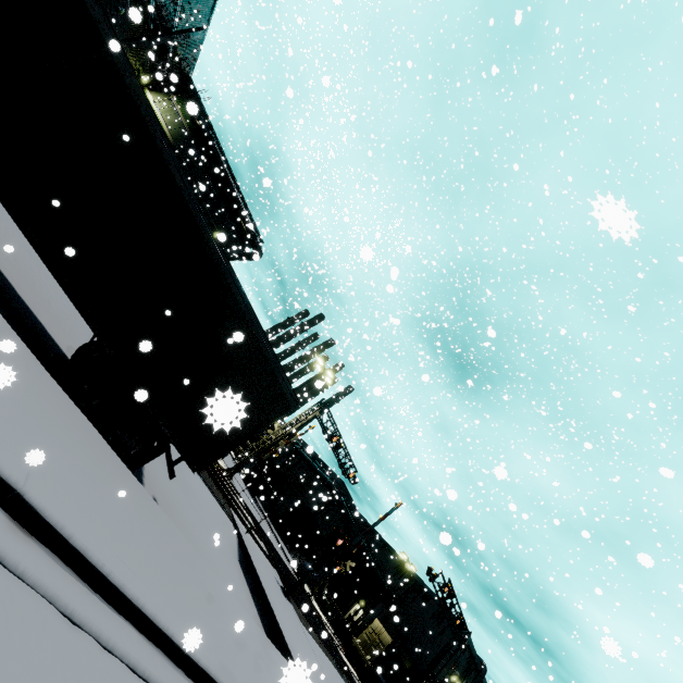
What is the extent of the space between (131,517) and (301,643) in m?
11.9

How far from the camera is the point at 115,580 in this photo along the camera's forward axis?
376 cm

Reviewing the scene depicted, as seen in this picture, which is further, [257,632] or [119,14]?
[119,14]

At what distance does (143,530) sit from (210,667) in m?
2.06

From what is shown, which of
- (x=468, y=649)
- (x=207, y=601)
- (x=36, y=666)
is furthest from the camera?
(x=468, y=649)

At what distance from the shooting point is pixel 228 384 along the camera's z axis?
25.8 feet

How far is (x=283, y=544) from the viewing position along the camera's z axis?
1691 inches

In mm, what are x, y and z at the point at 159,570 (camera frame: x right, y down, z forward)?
(-2639, 3318, 5011)

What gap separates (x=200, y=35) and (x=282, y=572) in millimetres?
38403

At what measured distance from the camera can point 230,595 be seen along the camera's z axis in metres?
7.69

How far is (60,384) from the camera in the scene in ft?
20.7

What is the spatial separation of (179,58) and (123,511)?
36.8 meters

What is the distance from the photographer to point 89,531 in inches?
149

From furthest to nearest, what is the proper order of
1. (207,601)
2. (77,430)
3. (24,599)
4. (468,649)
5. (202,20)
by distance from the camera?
(468,649) > (202,20) > (207,601) > (77,430) > (24,599)

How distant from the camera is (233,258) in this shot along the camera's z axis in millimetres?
46650

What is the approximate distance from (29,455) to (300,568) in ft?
55.4

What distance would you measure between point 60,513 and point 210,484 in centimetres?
1275

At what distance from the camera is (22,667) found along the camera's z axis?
254 cm

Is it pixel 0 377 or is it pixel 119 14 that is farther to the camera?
pixel 119 14

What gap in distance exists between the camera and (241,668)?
5785mm

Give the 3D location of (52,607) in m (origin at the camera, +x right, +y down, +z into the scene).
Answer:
(-2.62, 2.41, 3.14)

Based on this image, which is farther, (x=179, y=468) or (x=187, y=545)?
(x=179, y=468)

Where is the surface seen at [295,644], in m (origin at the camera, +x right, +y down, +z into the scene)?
(-1.57, 10.20, 11.63)
